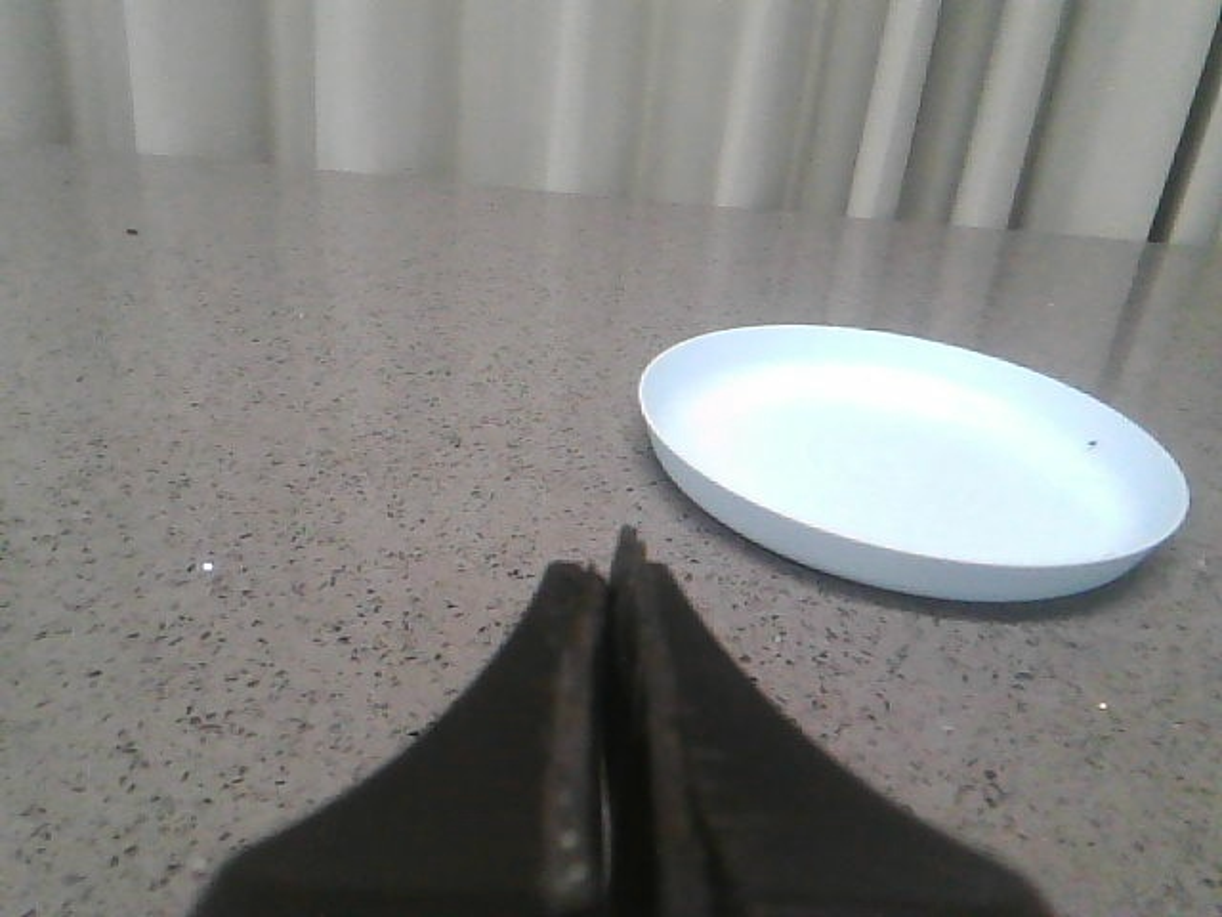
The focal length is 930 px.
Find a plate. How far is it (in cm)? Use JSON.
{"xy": [907, 459], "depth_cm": 35.0}
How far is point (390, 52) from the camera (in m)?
0.695
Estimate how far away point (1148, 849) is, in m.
0.194
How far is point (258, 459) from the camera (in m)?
0.309
